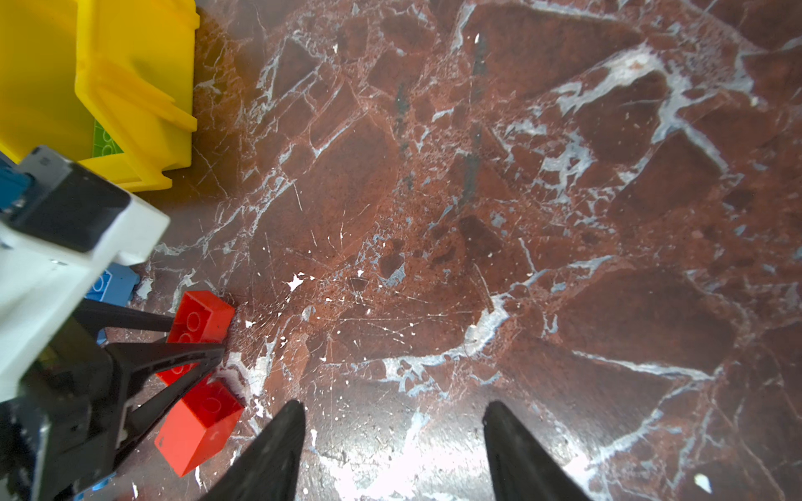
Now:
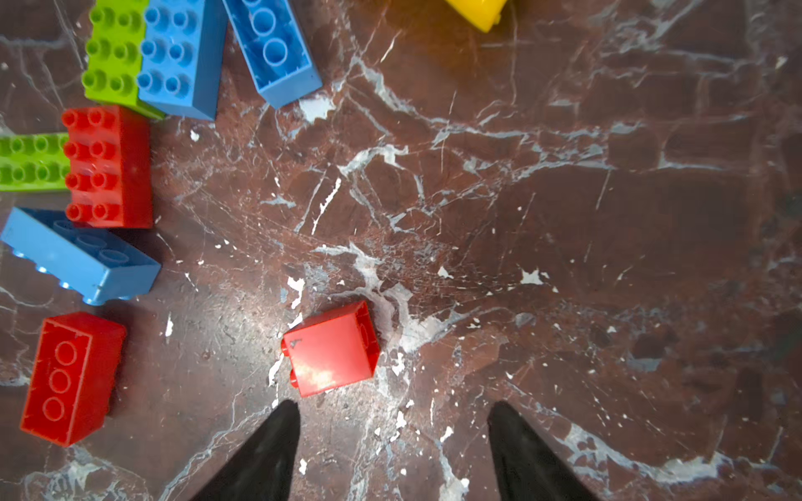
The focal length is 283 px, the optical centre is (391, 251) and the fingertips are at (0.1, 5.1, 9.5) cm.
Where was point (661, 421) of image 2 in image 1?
[437, 307]
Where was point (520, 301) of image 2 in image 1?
[298, 303]
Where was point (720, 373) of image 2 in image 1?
[446, 239]
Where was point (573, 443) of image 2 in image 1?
[394, 374]
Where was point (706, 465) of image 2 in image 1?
[494, 312]
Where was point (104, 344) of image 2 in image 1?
out of view
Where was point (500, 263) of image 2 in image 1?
[273, 290]
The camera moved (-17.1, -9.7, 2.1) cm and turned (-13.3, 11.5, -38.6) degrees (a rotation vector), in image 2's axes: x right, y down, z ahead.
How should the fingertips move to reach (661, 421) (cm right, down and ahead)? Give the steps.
Match in image 1: (437, 307)
Lens distortion: small
Corrected for the turn = (437, 307) rotated by (13.3, -11.5, 38.6) degrees = (361, 243)
Shift in x = 361 - 661 = -300 px
Pixels from centre = 361 - 391 = -30 px
Depth = (focal length × move right - pixels from centre × move ahead) / shift = (283 × (-17.1) - (-30) × 2.1) / (-300) = (-4839.3 - (-63)) / (-300) = -4776.3 / (-300) = 15.9 cm
Right of the camera ≈ 15.3 cm
Down from the camera ≈ 9.0 cm
Offset = (right, down, depth) - fingertips = (15.3, 9.0, 15.9) - (0.1, 5.1, 9.5) = (15.2, 3.9, 6.4) cm
Would closing now pinch that exact spot? no
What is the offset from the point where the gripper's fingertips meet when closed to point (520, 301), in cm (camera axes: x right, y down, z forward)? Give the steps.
Match in image 1: (298, 303)
Lens distortion: small
Corrected for the turn = (298, 303) rotated by (13.3, -11.5, 38.6) degrees = (241, 147)
Shift in x = 241 - 520 = -279 px
Pixels from centre = 241 - 391 = -150 px
Depth = (focal length × move right - pixels from centre × move ahead) / shift = (283 × (-17.1) - (-150) × 2.1) / (-279) = (-4839.3 - (-315)) / (-279) = -4524.3 / (-279) = 16.2 cm
Right of the camera ≈ 7.4 cm
Down from the camera ≈ 2.7 cm
Offset = (right, down, depth) - fingertips = (7.4, 2.7, 16.2) - (0.1, 5.1, 9.5) = (7.3, -2.4, 6.7) cm
Would closing now pinch that exact spot? no
